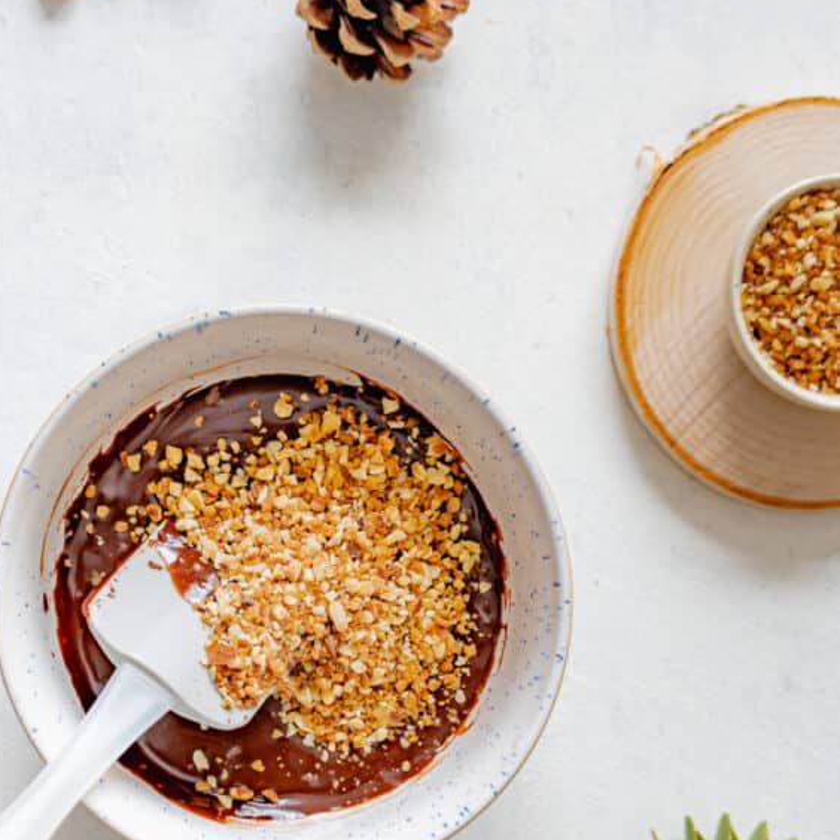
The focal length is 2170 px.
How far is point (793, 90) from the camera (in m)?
0.748
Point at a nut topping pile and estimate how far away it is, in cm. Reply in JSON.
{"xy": [329, 569], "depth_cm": 68.4}
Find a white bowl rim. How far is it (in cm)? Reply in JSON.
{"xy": [329, 815], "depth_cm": 70.5}
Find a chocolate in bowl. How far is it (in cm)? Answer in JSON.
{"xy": [267, 735], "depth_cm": 70.4}
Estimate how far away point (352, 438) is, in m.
0.705
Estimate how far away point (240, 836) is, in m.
0.699
